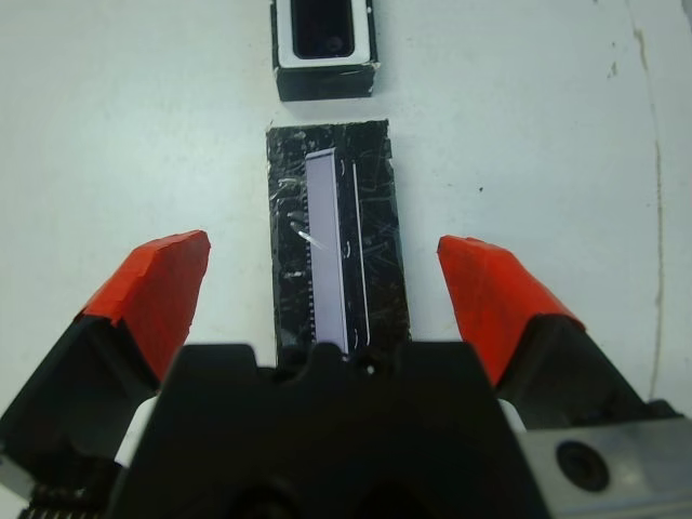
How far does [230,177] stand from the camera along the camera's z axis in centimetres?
16.6

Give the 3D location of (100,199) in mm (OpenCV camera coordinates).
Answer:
(-114, -37, 164)

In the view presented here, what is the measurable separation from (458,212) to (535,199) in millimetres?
40

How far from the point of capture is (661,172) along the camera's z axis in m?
0.167

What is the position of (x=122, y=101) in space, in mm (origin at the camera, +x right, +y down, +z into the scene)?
(-107, -90, 170)

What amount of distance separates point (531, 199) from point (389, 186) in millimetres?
80

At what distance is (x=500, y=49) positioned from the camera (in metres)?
0.176

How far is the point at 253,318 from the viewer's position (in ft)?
0.515

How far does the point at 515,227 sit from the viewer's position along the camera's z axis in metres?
0.163

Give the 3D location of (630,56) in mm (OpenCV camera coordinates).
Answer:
(173, -122, 176)

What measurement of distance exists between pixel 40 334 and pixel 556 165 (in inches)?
10.66

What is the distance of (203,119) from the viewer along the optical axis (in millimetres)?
169

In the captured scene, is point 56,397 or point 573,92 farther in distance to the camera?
point 573,92

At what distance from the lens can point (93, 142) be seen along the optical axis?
167mm

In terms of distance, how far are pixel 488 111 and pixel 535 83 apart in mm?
32

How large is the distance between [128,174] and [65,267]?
55mm

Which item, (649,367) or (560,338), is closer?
(560,338)

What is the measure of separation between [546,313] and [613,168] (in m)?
0.151

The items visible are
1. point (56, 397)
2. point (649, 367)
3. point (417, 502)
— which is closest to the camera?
point (417, 502)

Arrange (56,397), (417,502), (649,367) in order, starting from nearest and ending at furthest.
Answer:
(417,502) < (56,397) < (649,367)

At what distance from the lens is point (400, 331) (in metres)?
0.133

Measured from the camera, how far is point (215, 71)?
0.173m

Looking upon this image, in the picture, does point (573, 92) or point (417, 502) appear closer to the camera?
point (417, 502)
